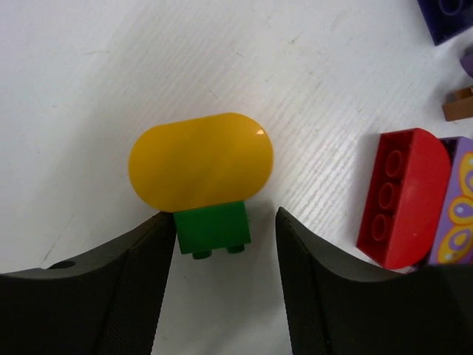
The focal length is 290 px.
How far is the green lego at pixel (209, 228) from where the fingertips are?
2.5cm
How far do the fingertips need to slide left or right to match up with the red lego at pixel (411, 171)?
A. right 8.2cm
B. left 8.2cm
A
